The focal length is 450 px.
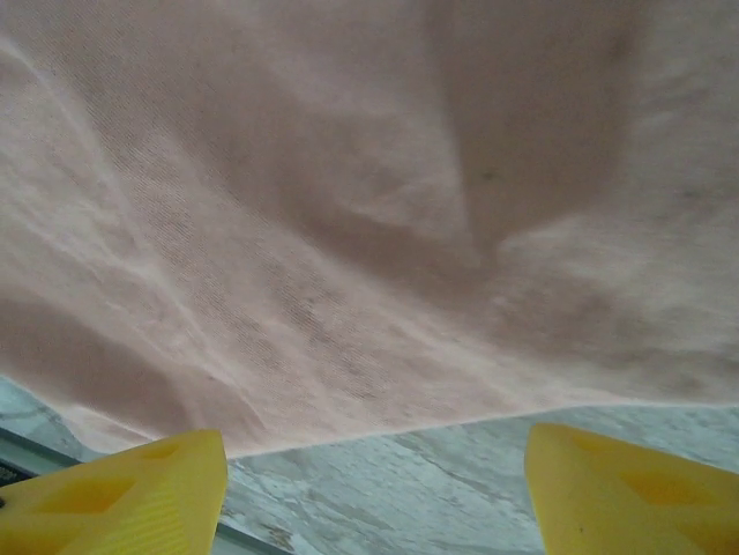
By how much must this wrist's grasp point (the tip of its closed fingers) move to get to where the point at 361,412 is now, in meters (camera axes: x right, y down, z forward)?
(-0.004, 0.006, 0.046)

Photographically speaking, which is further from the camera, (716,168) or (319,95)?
(319,95)

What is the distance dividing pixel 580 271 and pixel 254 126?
0.085m

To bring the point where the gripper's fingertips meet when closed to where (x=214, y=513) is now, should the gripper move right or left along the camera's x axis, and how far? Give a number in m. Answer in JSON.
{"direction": "left", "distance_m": 0.032}

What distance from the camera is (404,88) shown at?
9.5cm

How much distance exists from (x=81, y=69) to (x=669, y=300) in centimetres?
16.0

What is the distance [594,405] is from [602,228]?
0.157 feet

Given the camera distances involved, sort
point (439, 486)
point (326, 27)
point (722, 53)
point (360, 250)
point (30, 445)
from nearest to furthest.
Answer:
1. point (722, 53)
2. point (326, 27)
3. point (360, 250)
4. point (439, 486)
5. point (30, 445)

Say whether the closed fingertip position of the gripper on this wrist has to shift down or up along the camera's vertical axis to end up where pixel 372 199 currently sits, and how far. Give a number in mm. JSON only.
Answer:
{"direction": "up", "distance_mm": 54}

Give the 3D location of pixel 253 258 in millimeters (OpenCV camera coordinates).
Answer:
(-33, -5, 126)

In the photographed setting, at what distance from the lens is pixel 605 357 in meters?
0.108

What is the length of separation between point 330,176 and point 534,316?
2.37 inches

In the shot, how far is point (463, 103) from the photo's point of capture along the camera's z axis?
9.2 centimetres

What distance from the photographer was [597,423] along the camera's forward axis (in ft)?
0.385

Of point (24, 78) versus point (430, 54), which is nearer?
point (430, 54)

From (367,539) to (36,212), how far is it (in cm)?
17.9

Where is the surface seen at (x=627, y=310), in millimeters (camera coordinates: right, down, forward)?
(58, 7, 101)

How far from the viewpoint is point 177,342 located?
0.521 ft

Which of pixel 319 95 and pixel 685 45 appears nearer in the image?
pixel 685 45

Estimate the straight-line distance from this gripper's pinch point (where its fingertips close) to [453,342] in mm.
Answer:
38

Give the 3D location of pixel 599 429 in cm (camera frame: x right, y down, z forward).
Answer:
(6.0, 4.0, 11.8)

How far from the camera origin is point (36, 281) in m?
0.176

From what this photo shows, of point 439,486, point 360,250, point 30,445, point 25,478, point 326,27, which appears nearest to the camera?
point 326,27

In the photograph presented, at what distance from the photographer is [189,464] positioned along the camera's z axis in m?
0.078

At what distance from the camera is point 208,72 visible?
110 millimetres

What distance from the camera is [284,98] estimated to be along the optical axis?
0.106m

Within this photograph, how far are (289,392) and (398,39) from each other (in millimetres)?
105
